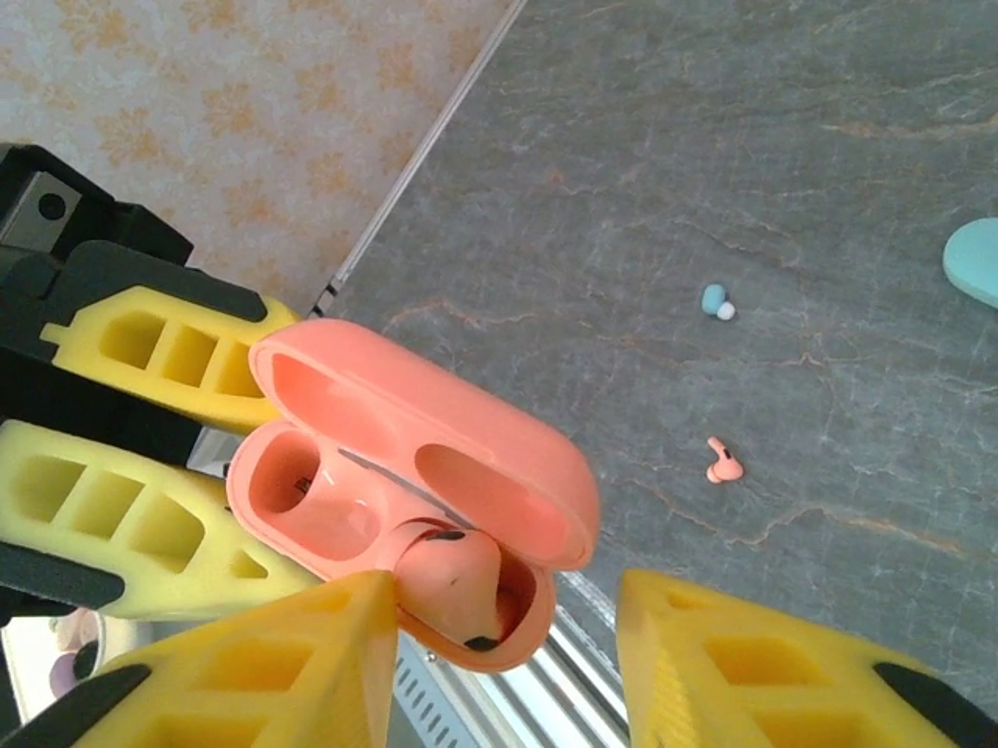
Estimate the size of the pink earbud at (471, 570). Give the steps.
Actual size: about 1.6 cm
Endpoints: (433, 627), (492, 539)
Size in the image = sqrt((492 - 433)^2 + (627 - 539)^2) = 106 px
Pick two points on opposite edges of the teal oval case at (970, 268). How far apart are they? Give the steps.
Actual size: about 4.0 cm
Endpoints: (970, 223), (970, 295)
Size in the image = 295 - 223 = 72 px
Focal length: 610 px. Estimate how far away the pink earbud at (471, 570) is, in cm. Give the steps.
Distance from the camera = focal length * actual size / size in the image = 610 * 1.6 / 106 = 9.2 cm
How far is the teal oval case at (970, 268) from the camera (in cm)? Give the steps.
Distance from the camera = focal length * actual size / size in the image = 610 * 4.0 / 72 = 33.9 cm
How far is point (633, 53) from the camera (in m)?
0.533
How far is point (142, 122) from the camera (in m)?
0.553
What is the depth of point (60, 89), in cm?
50.6
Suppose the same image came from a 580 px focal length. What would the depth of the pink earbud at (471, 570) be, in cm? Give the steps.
Distance from the camera = focal length * actual size / size in the image = 580 * 1.6 / 106 = 8.8 cm
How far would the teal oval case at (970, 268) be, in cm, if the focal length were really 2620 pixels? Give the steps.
Distance from the camera = focal length * actual size / size in the image = 2620 * 4.0 / 72 = 145.6 cm
